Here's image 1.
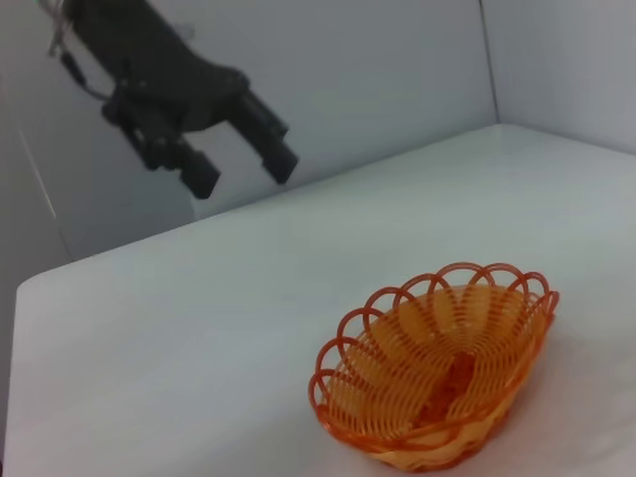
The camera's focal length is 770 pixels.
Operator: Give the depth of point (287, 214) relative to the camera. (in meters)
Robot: around 0.852 m
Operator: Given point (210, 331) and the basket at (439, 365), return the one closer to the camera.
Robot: the basket at (439, 365)
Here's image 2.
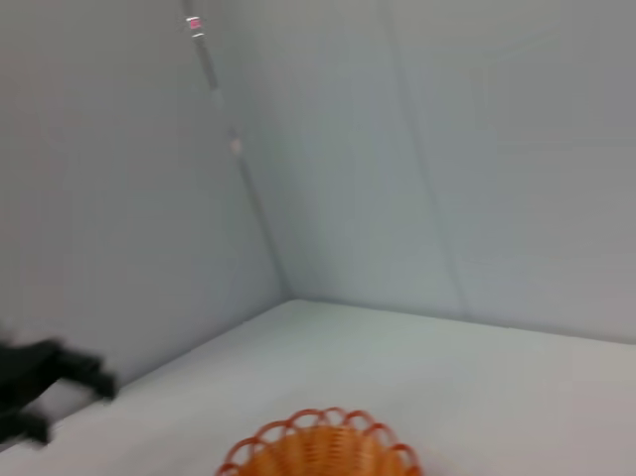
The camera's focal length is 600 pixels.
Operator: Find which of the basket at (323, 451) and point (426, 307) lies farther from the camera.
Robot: point (426, 307)
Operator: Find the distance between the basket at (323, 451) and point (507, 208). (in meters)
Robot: around 0.293 m
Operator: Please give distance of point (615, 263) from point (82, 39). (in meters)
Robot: around 0.738 m
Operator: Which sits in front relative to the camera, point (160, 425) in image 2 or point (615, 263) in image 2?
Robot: point (615, 263) in image 2
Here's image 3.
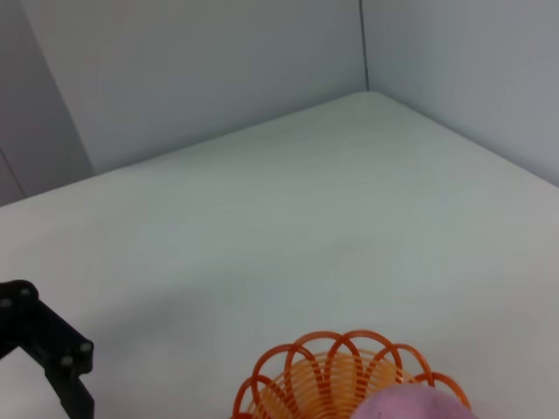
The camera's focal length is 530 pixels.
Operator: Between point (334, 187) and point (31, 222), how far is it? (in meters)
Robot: around 0.352 m
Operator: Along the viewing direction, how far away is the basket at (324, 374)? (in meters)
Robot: around 0.330 m
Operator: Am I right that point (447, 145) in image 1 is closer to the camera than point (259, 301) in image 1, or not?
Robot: no
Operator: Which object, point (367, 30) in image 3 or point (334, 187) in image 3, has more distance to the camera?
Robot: point (367, 30) in image 3
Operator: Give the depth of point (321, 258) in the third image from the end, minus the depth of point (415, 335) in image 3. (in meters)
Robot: 0.341 m
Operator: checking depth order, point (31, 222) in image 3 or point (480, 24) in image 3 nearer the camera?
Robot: point (480, 24) in image 3
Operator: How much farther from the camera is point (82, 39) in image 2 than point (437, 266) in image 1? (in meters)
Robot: 0.210 m
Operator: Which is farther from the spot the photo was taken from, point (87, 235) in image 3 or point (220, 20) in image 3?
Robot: point (220, 20) in image 3
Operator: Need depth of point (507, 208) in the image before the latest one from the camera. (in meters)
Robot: around 0.596 m
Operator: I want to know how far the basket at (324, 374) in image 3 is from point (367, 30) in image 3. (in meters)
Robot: around 0.543 m
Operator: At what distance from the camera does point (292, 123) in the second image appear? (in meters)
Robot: around 0.840 m
